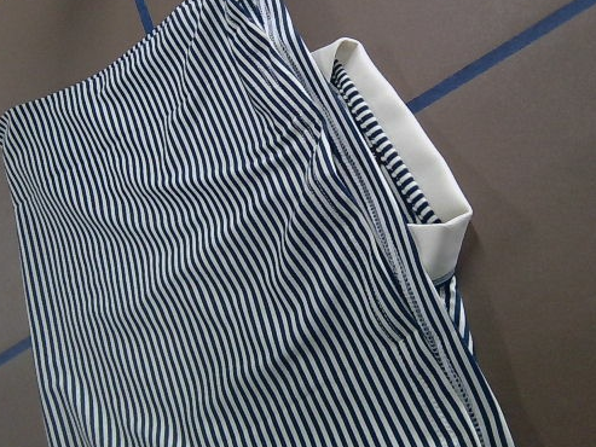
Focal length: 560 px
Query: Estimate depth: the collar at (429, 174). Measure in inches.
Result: I'd estimate 13.4 in.
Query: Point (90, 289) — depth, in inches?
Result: Somewhere near 17.9 in.
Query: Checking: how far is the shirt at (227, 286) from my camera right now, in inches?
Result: Maybe 15.7 in.
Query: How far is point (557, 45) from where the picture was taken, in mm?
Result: Point (557, 45) sits about 333 mm away.
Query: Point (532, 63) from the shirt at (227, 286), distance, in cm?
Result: About 24.7 cm, straight-line.
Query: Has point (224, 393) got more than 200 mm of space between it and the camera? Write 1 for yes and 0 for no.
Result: 1
